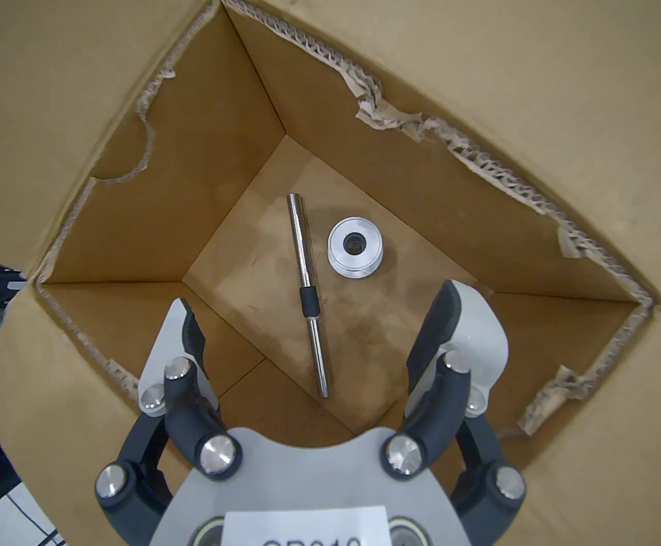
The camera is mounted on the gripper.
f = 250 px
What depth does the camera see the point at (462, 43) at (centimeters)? 11.6 cm
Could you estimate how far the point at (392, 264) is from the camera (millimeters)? 280 mm
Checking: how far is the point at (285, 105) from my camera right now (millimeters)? 219 mm
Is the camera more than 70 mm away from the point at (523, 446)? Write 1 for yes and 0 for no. 1
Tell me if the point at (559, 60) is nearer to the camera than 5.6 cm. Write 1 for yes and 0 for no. 0
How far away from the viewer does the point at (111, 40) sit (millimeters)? 149 mm
